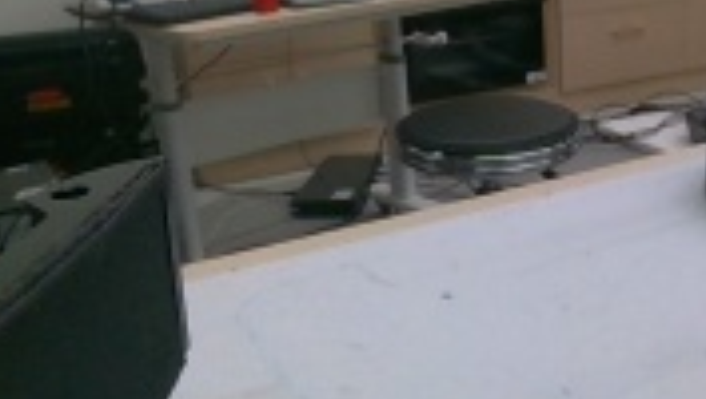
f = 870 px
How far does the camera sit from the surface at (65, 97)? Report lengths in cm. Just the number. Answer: 256.2
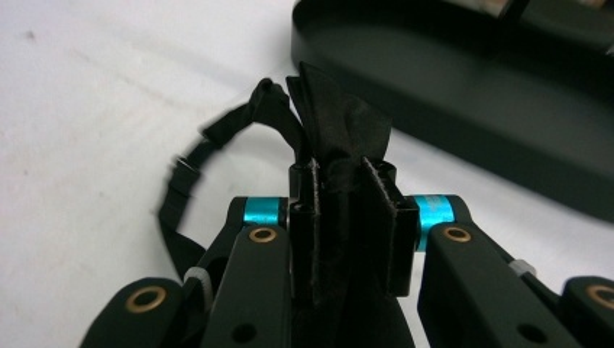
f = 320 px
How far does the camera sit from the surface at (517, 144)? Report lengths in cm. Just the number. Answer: 16.2
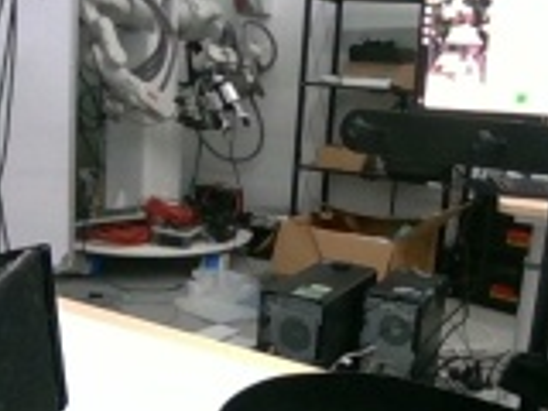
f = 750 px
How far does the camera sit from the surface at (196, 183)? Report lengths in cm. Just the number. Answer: 350.9
